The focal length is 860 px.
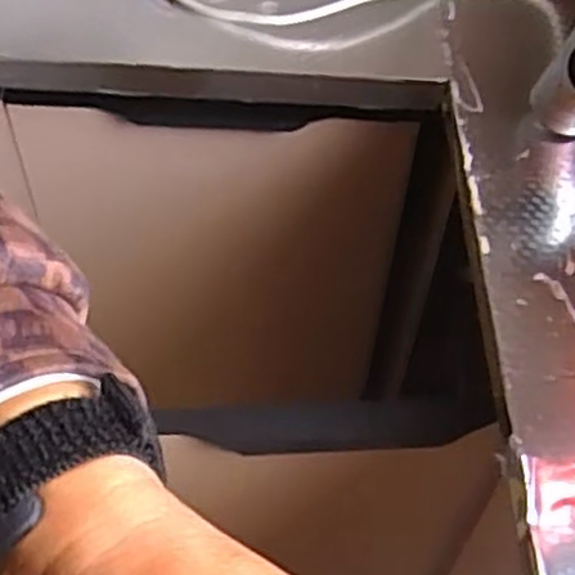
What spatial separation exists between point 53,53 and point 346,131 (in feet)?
0.93

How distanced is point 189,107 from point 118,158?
0.376ft

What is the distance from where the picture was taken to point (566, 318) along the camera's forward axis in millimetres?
596

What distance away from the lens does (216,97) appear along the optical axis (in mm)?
774

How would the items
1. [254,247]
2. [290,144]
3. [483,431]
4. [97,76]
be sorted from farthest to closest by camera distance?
[254,247] > [290,144] > [97,76] > [483,431]

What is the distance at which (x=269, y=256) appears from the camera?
3.198ft

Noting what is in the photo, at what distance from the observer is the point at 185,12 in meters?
0.80

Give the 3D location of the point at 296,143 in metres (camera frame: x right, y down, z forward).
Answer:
(0.009, -0.144, 0.858)

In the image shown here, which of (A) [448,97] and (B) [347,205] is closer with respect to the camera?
(A) [448,97]

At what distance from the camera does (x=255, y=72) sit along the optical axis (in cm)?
74.6

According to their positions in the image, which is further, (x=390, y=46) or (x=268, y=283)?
(x=268, y=283)

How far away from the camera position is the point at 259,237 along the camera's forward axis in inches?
37.66

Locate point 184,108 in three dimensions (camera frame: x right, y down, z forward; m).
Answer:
(-0.095, -0.166, 0.802)

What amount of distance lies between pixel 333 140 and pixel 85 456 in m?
0.69

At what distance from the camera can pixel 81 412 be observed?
0.21m

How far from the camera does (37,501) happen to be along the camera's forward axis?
0.19 meters

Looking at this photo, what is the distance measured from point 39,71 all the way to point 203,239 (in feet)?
0.89

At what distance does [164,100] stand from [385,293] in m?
0.35

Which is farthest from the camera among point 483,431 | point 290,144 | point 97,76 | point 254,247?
point 254,247

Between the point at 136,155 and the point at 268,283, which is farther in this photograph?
the point at 268,283

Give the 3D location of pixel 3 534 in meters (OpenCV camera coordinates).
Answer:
(-0.061, 0.053, 0.191)

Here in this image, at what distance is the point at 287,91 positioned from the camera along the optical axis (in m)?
0.76

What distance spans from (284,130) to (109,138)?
0.17 m
